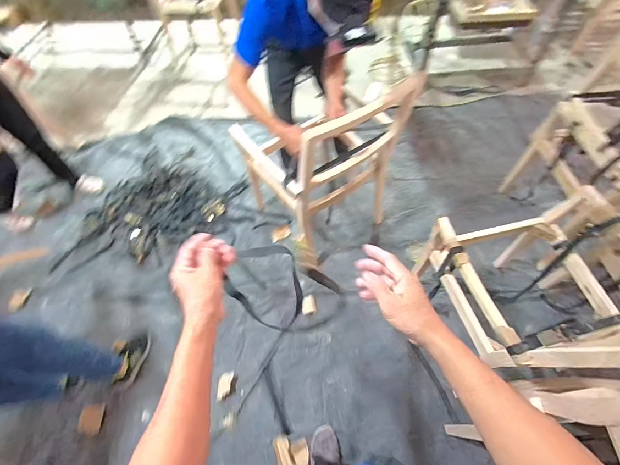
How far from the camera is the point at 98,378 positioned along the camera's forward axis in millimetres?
1324

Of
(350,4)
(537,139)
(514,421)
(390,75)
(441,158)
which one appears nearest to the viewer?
(514,421)

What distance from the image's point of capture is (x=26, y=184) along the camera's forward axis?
1.715 m

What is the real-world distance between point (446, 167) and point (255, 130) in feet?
4.295

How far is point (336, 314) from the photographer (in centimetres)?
149.9

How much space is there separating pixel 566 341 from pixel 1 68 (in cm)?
246.9

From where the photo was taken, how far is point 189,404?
15.33 inches

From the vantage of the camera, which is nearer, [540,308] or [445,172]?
[540,308]

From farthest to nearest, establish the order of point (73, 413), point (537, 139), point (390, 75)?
point (390, 75), point (537, 139), point (73, 413)

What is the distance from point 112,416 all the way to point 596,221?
201.7 centimetres

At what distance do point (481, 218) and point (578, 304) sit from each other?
0.659 meters

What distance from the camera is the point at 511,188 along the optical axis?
179.5 cm

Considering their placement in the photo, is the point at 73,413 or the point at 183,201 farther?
the point at 183,201

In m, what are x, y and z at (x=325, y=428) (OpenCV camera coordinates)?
(0.060, 0.783, 1.252)

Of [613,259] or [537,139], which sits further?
[537,139]

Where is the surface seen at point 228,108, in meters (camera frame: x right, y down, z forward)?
(-0.617, -0.942, 2.378)

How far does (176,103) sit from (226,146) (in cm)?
64.8

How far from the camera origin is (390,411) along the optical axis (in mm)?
1295

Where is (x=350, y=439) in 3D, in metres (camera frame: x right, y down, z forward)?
(0.161, 0.815, 1.239)

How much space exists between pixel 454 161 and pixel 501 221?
0.530 m

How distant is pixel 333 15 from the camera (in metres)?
0.796

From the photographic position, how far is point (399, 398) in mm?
1314

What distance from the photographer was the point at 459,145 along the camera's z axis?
6.922 feet
